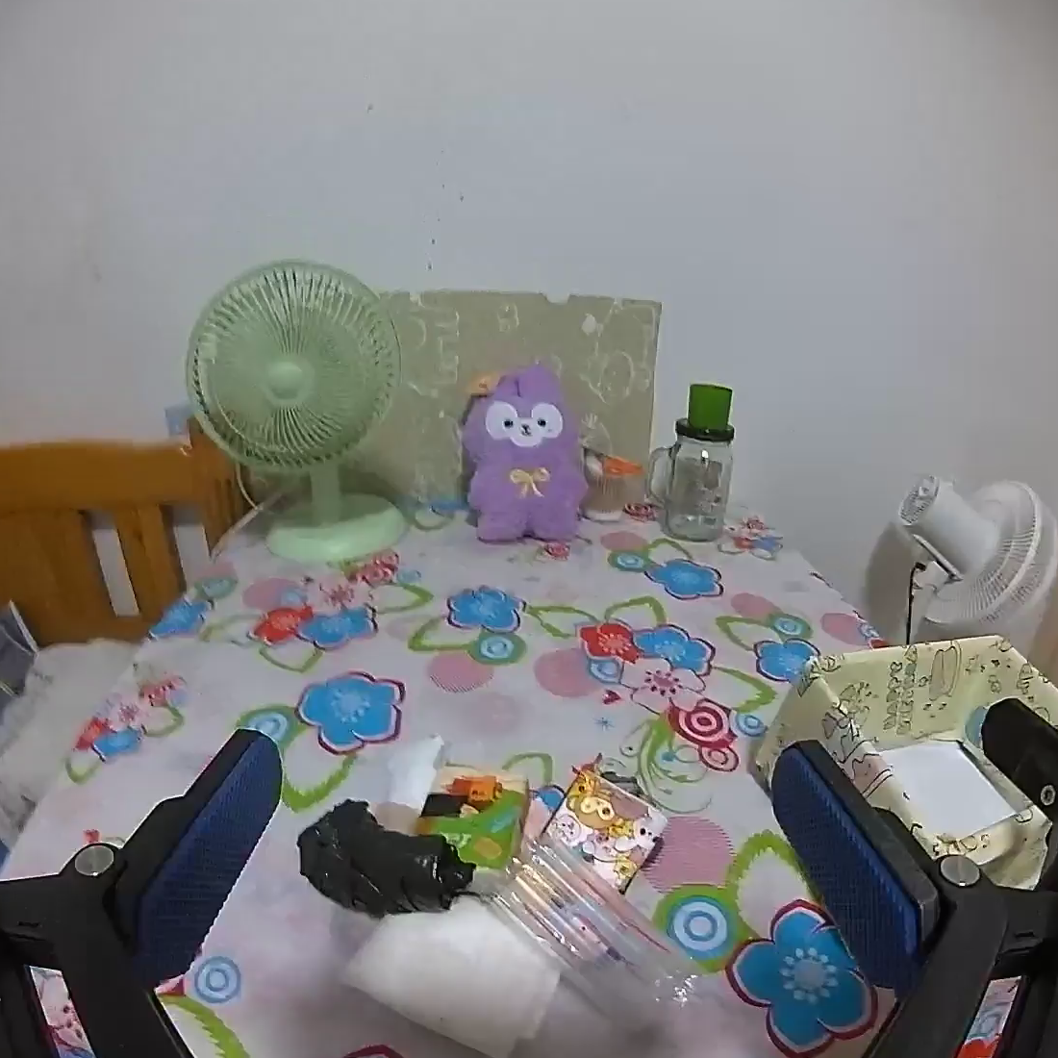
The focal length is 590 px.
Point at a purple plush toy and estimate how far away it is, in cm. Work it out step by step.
Location: (519, 434)
Opposite edges: (474, 465), (579, 447)
Apparent size = sqrt((579 - 474)^2 + (465 - 447)^2) = 107 px
Physical size ≈ 12.5 cm
Depth = focal length * physical size / apparent size = 590 * 12.5 / 107 = 68.9 cm
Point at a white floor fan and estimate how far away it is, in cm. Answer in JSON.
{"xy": [990, 547], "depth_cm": 68.0}
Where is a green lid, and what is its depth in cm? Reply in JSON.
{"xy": [707, 399], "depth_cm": 63.7}
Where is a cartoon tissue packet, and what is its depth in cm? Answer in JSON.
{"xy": [605, 825], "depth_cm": 26.2}
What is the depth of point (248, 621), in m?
0.508
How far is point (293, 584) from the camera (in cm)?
57.5
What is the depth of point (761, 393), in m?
0.766
